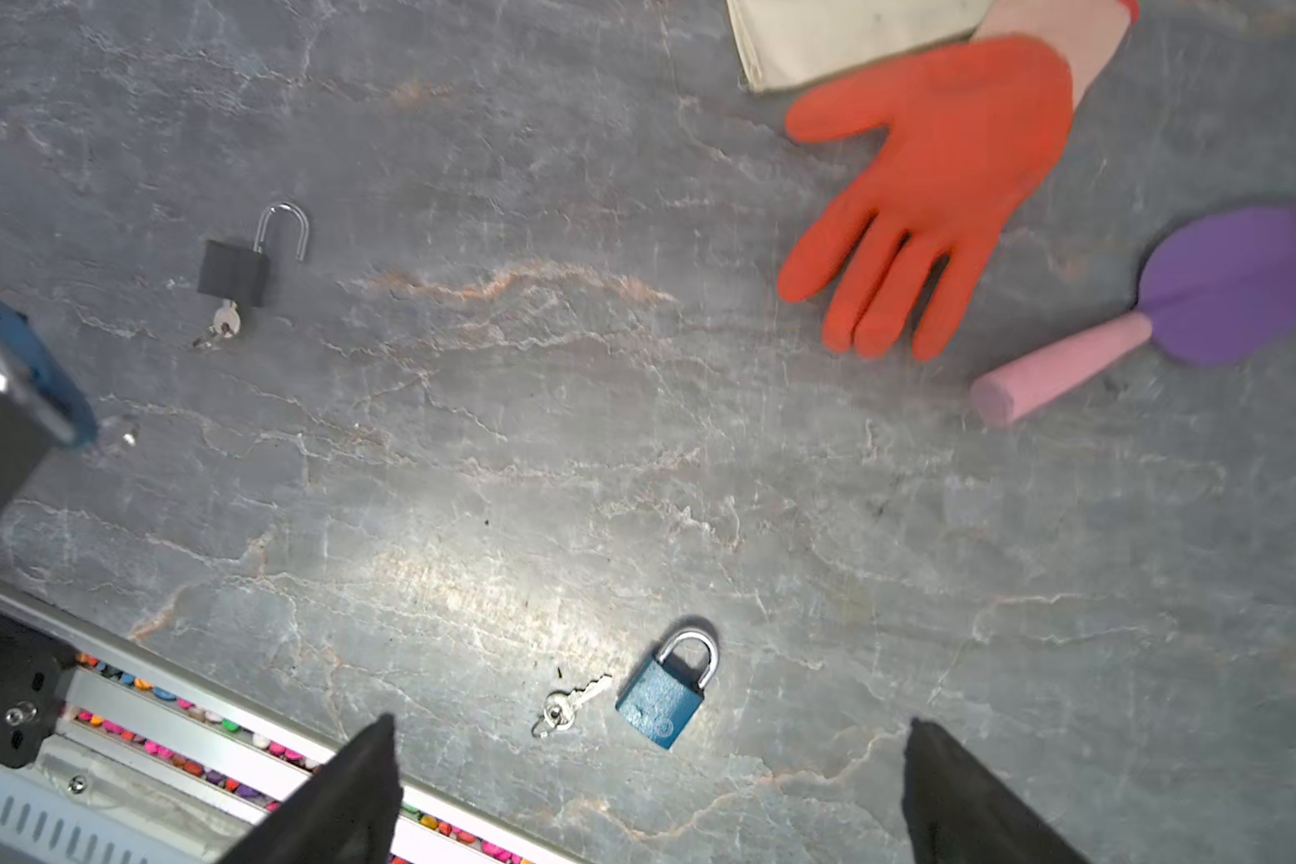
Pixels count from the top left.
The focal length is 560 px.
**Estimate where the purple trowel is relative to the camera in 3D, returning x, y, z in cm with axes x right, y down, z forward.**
(31.4, -8.1, 29.6)

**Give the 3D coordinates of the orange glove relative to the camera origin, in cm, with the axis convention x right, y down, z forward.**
(16.5, -15.9, 28.8)

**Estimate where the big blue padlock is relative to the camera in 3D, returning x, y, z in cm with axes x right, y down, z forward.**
(0.6, 13.7, 30.8)

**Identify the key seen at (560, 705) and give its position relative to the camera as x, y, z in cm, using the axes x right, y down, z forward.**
(-5.1, 14.6, 32.3)

